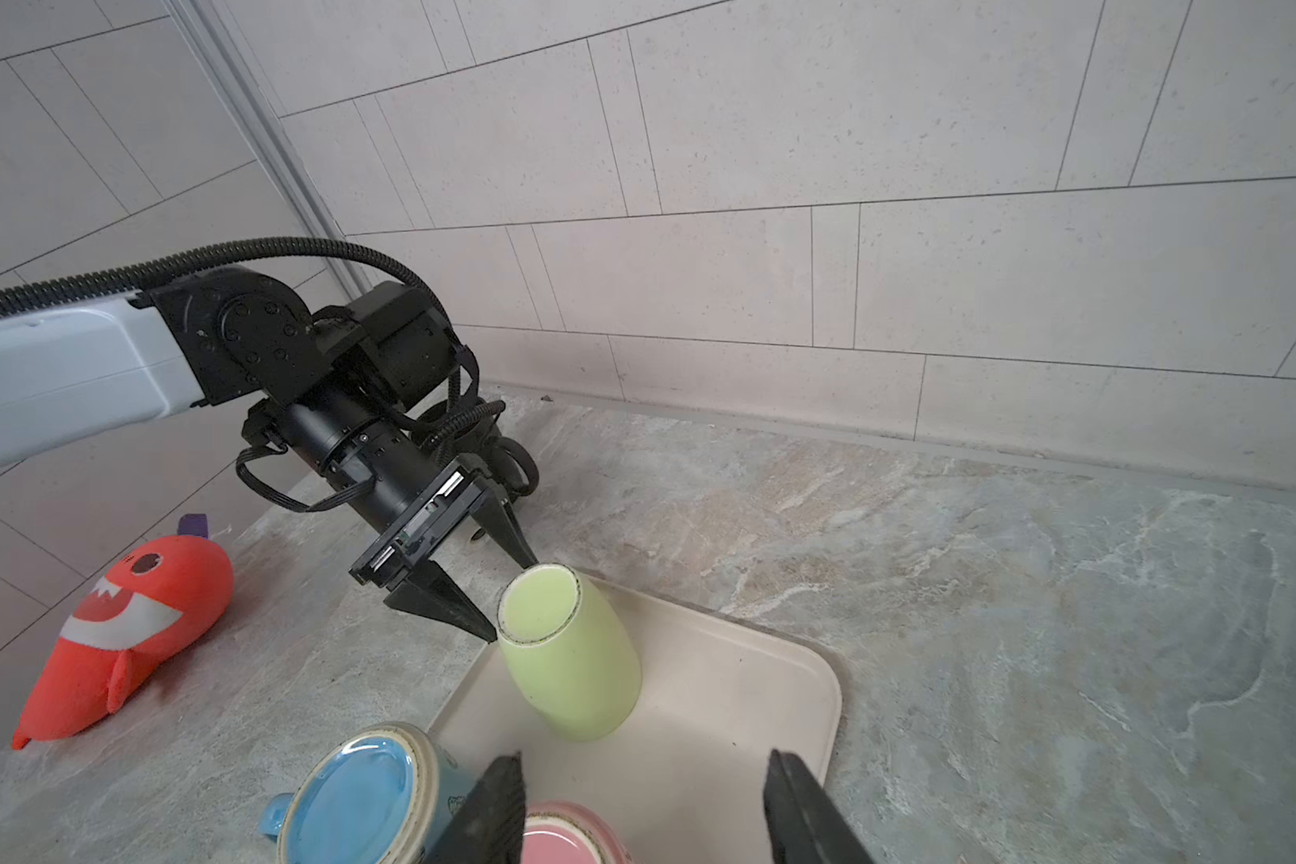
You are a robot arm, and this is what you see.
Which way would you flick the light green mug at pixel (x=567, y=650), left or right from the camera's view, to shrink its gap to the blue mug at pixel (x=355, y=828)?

Left.

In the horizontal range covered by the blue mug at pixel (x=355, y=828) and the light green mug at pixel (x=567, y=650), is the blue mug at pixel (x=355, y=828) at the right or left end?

Left.

